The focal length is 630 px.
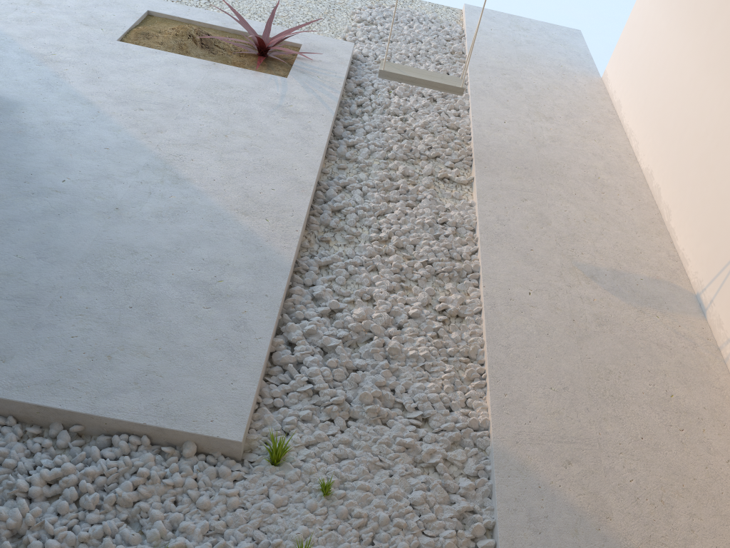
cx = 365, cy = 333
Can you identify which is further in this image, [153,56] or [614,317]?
[153,56]

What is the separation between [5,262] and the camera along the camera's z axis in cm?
229

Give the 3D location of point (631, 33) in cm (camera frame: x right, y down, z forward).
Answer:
(189, -212, 447)

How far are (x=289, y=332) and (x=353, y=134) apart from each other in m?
1.74

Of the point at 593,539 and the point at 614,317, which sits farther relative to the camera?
the point at 614,317

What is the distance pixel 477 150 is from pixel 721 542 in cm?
244

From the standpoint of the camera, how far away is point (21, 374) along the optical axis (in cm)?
197

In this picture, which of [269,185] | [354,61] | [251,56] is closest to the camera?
[269,185]

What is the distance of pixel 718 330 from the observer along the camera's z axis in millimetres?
2817

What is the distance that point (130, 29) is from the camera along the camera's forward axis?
3875 millimetres

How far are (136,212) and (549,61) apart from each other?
12.2 feet

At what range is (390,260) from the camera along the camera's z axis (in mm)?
2837

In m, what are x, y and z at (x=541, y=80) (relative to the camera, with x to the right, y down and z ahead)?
(1.30, -1.86, 4.63)

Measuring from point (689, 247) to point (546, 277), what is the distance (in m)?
0.86

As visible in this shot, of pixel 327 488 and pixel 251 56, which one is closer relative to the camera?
pixel 327 488

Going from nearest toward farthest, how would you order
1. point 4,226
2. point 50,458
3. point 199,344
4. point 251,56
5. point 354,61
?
point 50,458
point 199,344
point 4,226
point 251,56
point 354,61

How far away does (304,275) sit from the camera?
2678 mm

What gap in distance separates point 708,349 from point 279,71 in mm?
2859

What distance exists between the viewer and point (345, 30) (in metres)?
4.74

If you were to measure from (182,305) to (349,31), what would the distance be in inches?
129

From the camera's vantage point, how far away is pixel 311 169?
10.2 ft

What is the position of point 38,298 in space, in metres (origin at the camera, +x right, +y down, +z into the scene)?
(-1.14, -0.12, 2.20)

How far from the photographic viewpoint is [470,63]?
4617 mm
